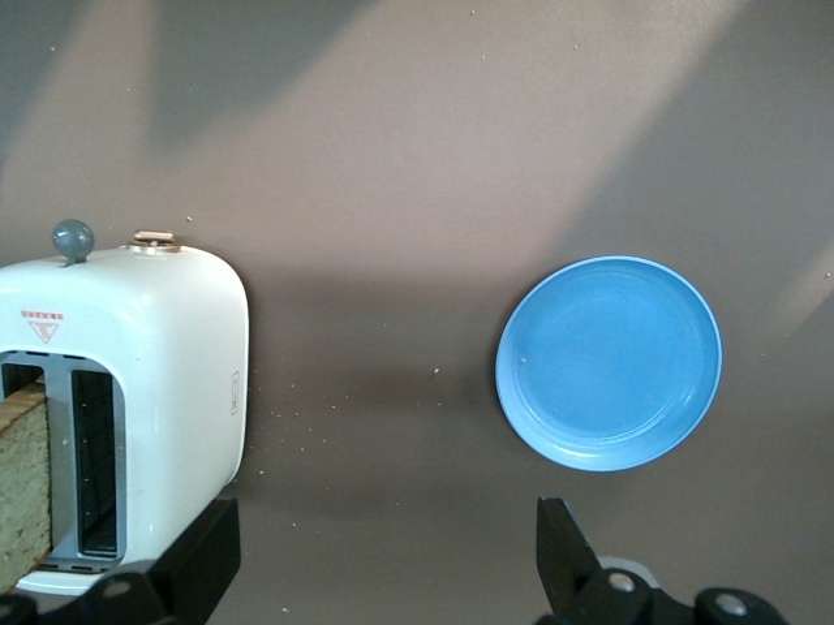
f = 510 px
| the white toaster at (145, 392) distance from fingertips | 8.3 in. |
